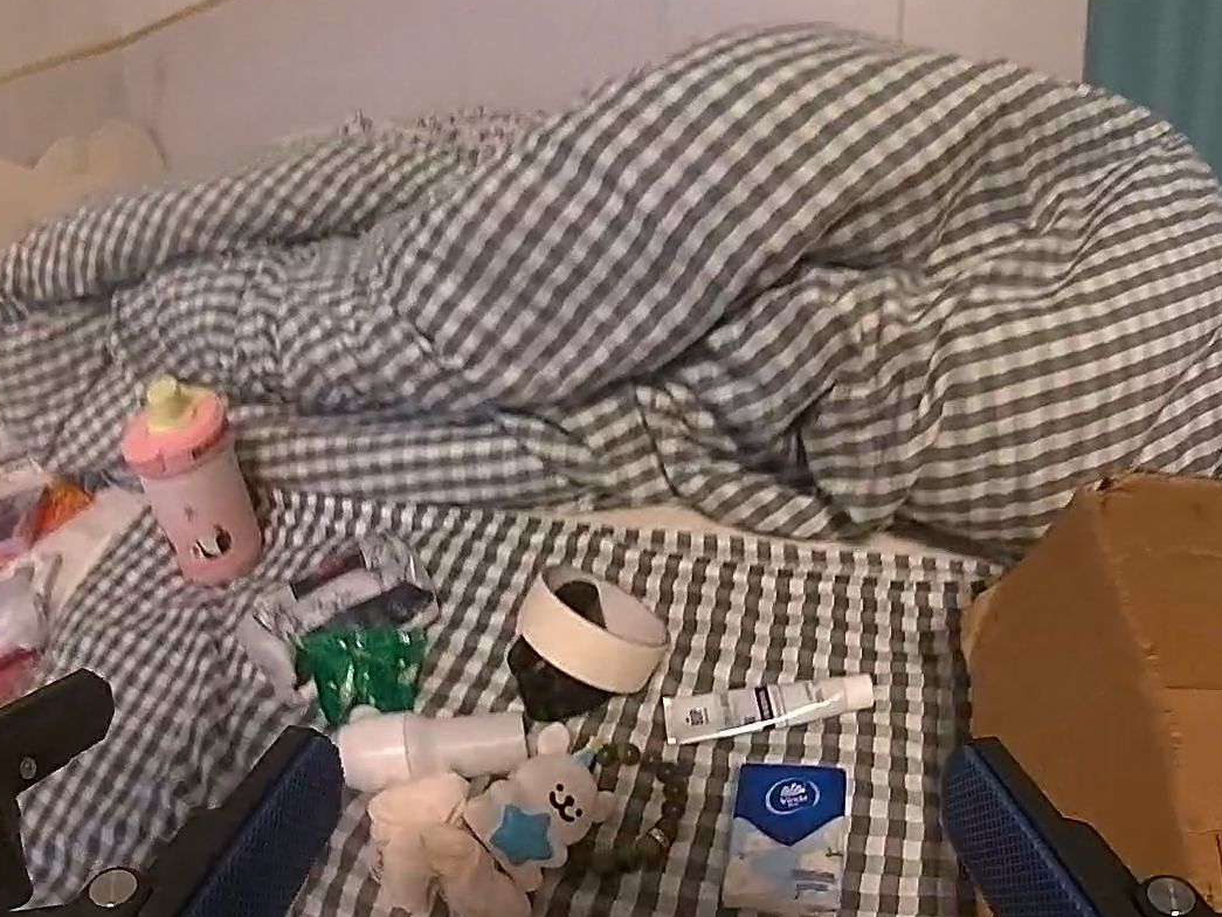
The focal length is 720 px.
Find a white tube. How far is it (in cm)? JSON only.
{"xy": [713, 716], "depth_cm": 38.5}
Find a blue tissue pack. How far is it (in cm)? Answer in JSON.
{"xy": [792, 812], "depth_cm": 31.2}
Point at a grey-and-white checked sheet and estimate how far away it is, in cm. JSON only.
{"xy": [805, 283], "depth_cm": 41.4}
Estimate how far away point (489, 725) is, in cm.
35.5
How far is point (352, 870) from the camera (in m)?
0.31
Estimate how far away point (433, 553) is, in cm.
50.5
